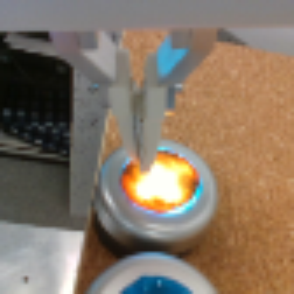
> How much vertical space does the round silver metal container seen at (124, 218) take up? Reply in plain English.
Its top is 37 millimeters up.
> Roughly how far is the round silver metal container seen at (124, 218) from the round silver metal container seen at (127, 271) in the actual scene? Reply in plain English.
Roughly 29 millimeters.
